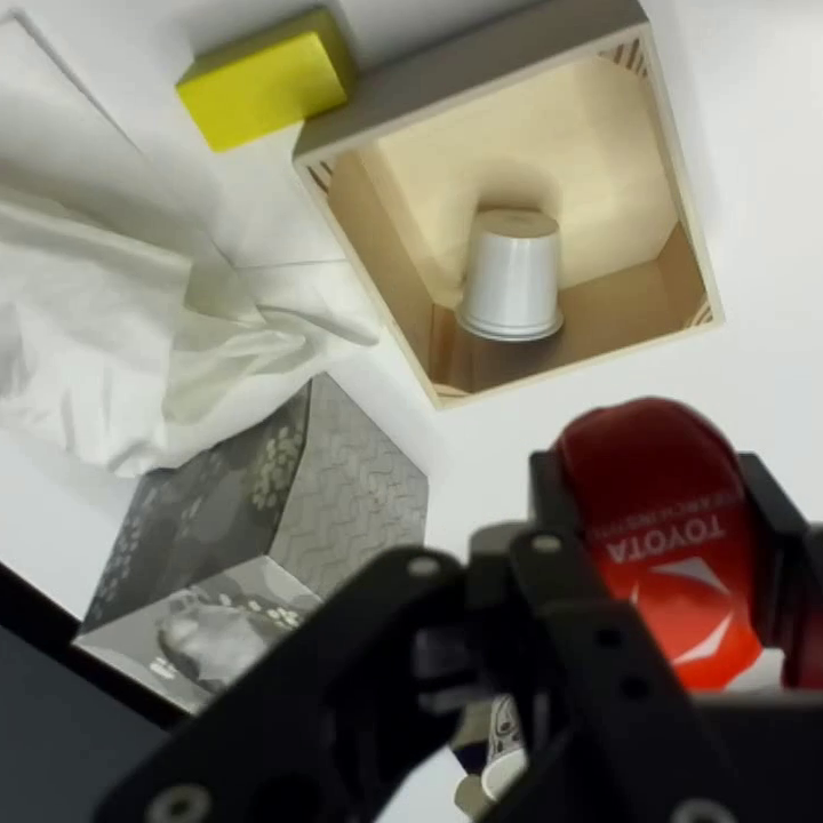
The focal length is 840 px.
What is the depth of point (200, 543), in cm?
34.8
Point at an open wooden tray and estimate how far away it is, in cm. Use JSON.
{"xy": [488, 76], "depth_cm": 28.4}
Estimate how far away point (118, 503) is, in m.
0.464
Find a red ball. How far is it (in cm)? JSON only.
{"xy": [665, 537], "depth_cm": 14.0}
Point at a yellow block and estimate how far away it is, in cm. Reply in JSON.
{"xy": [268, 90], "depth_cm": 30.8}
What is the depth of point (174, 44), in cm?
32.3
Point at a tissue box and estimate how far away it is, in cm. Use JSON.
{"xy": [345, 490], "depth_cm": 37.3}
